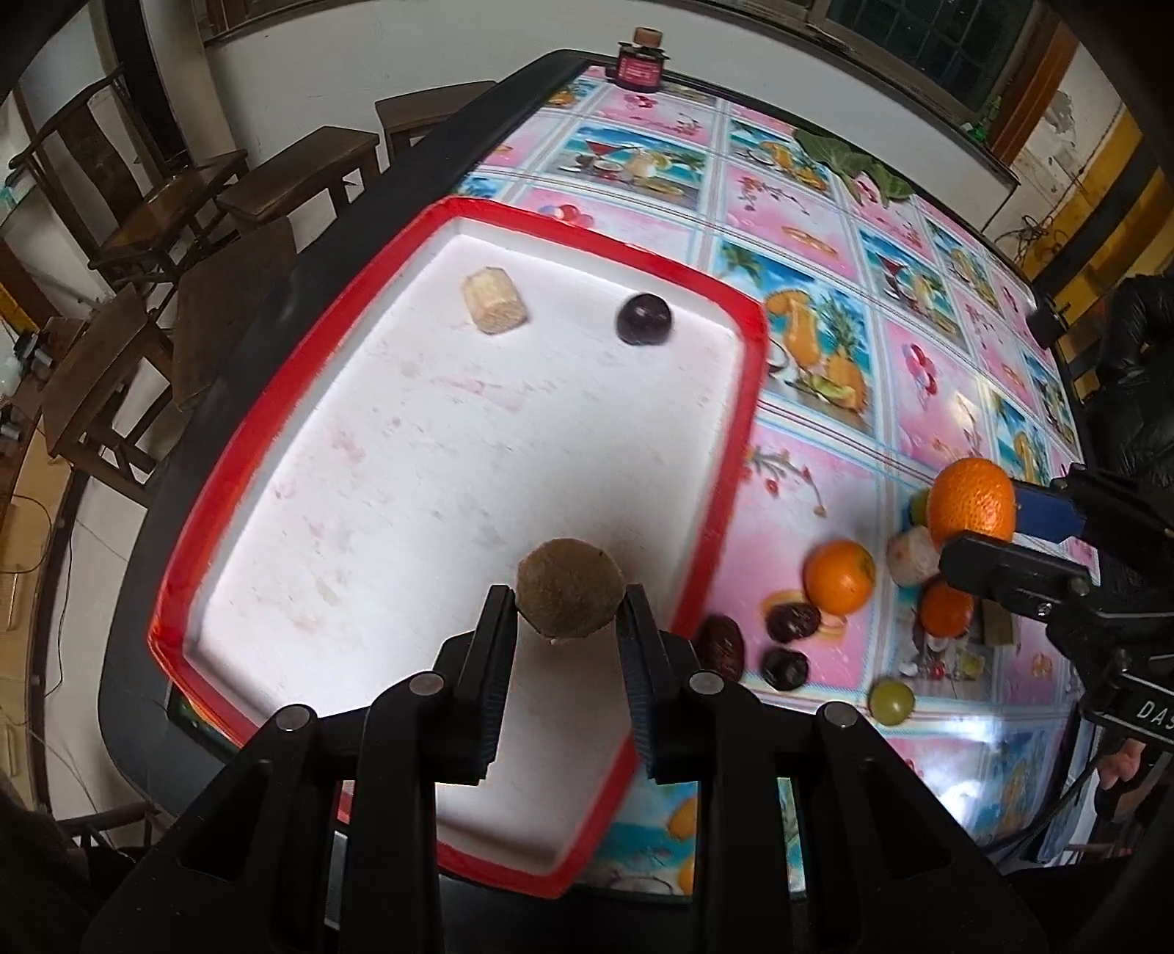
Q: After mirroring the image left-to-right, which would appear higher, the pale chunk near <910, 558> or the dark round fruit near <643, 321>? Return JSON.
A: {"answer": "the dark round fruit"}
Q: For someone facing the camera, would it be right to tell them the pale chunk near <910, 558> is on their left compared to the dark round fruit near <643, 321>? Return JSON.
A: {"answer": "yes"}
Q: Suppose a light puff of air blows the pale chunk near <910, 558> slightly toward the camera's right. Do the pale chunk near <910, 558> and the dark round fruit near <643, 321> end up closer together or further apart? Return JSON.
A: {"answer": "further apart"}
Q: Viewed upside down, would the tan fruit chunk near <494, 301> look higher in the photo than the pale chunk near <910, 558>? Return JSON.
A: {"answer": "no"}
